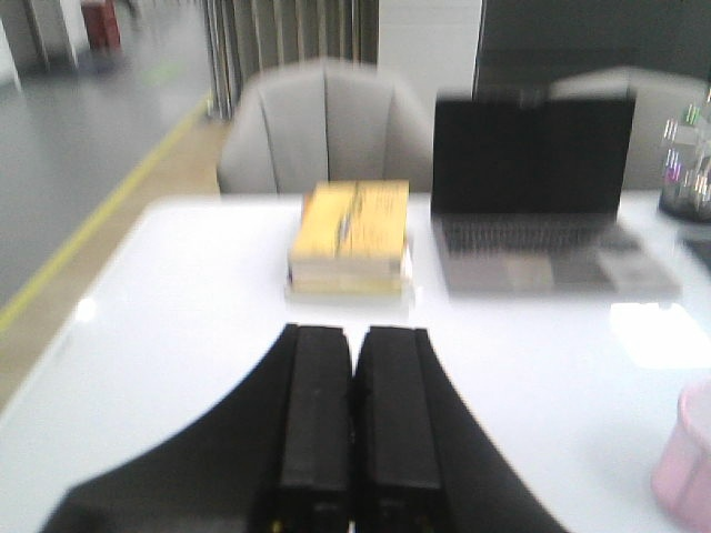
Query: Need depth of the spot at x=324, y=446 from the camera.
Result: 7.8 centimetres
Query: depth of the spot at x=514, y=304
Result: 68.2 centimetres
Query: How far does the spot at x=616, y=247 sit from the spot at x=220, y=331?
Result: 55.3 centimetres
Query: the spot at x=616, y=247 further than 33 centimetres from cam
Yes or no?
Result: Yes
